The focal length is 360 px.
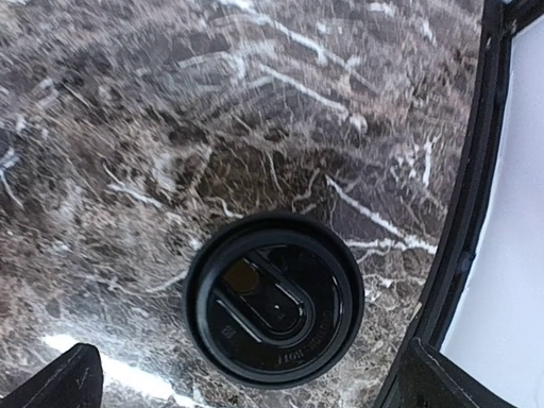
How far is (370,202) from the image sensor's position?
0.958 ft

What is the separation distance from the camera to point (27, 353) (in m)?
0.260

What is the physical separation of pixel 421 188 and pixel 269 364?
20.9cm

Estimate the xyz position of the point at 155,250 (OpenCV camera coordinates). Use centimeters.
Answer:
(-9.2, 3.7, 27.6)

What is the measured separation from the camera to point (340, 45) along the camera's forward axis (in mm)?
299

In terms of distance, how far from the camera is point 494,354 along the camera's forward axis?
0.261 metres

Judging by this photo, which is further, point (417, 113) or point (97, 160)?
point (417, 113)

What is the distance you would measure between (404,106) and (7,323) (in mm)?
410

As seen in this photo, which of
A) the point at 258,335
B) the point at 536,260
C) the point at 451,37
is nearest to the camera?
the point at 258,335

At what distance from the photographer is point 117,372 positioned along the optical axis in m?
0.267

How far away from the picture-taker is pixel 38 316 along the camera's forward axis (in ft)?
0.865

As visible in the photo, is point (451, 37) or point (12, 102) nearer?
point (12, 102)

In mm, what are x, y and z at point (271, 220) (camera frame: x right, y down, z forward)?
(0, 8, 170)

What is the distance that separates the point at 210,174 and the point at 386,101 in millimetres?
163

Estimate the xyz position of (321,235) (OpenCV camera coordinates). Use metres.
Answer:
(0.023, 0.015, 0.168)

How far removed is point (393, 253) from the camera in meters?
0.291

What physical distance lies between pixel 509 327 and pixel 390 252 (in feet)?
0.429

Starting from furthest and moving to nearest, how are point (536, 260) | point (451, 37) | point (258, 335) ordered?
point (451, 37) > point (536, 260) > point (258, 335)

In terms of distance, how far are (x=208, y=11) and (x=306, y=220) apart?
229 mm

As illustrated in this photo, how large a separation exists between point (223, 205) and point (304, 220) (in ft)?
0.408

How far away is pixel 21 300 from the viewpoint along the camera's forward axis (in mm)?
263

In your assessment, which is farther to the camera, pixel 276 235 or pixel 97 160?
pixel 97 160

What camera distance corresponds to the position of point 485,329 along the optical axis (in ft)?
0.942
